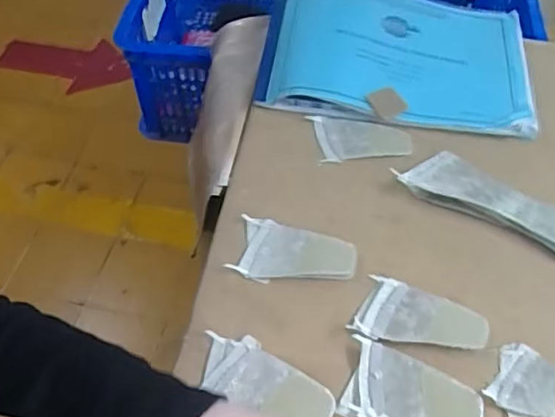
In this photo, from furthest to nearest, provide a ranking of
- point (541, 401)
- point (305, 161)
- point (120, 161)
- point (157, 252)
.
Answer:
point (120, 161), point (157, 252), point (305, 161), point (541, 401)

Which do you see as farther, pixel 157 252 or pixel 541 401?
pixel 157 252

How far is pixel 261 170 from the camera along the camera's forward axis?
55.4cm

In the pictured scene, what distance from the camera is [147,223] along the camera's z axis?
51.24 inches

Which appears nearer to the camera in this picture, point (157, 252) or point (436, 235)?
point (436, 235)

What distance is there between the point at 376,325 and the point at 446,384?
68 millimetres

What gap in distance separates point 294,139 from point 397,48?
0.162 metres

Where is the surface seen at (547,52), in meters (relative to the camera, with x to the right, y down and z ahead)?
(0.301, -0.173, 0.649)

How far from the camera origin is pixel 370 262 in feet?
1.641

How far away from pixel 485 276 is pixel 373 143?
0.566 feet

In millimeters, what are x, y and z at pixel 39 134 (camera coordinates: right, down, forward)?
(-575, -178, 1402)

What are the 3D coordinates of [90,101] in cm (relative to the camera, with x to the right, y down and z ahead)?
(-47.9, -27.3, 149.4)

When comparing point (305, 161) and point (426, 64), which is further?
point (426, 64)

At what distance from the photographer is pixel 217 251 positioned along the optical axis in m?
0.492

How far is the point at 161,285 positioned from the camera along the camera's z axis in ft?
4.211

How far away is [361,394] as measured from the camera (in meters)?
0.422

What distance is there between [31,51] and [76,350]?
146.8 cm

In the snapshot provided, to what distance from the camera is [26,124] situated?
1422 mm

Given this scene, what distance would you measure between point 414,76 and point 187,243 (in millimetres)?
767

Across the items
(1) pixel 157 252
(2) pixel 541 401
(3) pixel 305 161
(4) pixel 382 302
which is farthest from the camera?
(1) pixel 157 252

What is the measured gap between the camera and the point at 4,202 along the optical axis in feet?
4.694

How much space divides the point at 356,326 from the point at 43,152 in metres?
1.139

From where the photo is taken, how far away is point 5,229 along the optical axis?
56.20 inches
